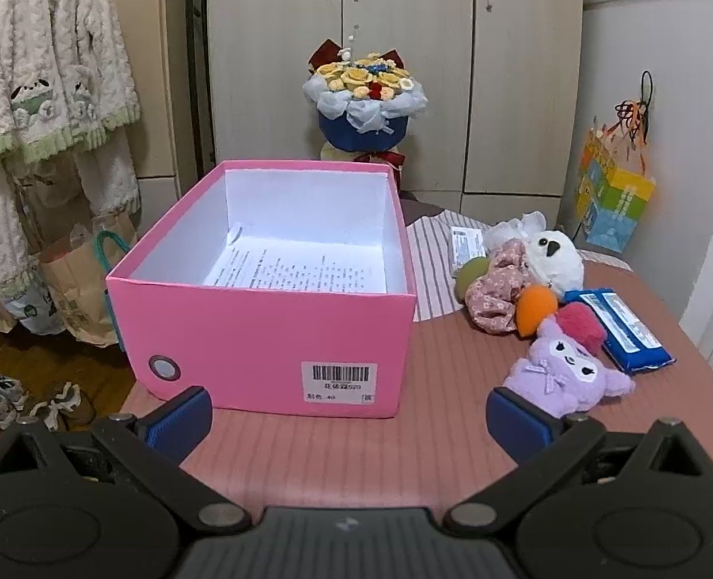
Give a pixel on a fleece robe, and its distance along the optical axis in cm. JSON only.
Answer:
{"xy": [41, 62], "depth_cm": 68.6}

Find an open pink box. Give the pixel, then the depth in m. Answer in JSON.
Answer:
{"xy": [277, 338], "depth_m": 0.267}

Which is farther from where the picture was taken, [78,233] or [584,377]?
[78,233]

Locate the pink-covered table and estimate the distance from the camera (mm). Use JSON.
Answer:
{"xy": [369, 453], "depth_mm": 282}

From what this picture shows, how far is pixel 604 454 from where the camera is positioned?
0.08 metres

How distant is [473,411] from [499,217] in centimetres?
107.0

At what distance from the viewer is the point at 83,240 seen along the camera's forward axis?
1052 mm

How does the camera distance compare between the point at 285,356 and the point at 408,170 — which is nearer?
the point at 285,356

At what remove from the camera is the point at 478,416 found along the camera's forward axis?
0.31 m

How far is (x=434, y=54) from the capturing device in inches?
39.82

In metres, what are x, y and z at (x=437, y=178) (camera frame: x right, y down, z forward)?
(0.234, -0.319, 1.200)

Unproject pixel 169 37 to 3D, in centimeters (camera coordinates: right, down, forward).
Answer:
(-55.1, -75.1, 103.0)

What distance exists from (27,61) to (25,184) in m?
0.67

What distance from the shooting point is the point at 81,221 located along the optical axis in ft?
3.96

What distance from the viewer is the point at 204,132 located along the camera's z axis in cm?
112.3

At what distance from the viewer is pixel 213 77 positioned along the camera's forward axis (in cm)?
100.0

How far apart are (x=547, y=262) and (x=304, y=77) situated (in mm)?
864

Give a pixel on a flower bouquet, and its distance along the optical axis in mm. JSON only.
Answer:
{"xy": [366, 102], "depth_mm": 816}

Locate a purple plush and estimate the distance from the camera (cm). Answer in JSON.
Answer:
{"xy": [565, 376], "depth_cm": 30.5}

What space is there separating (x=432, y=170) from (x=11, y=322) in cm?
145.8

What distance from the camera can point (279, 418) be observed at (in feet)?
1.00
